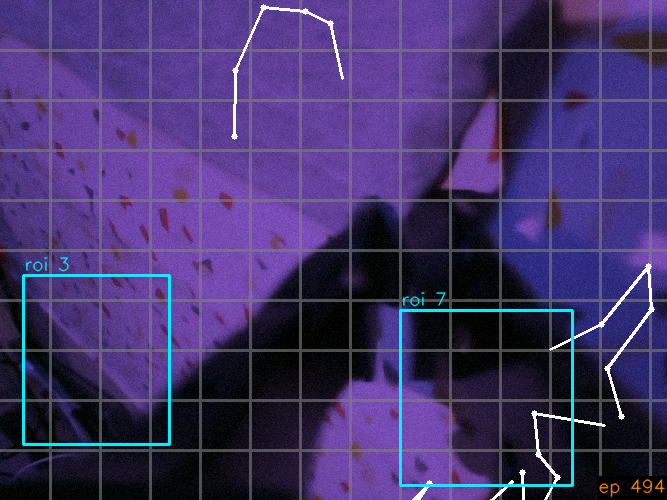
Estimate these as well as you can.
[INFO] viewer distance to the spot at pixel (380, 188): 118 mm
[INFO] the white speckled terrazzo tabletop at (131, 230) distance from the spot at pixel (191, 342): 72 mm
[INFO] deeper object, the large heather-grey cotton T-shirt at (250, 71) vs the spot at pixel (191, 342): the spot at pixel (191, 342)
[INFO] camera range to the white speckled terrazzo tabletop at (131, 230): 256 mm
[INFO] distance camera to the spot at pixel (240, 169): 159 mm
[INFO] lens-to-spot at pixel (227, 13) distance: 128 mm
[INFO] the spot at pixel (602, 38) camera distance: 68 mm
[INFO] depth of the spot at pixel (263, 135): 142 mm
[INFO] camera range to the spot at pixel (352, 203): 127 mm
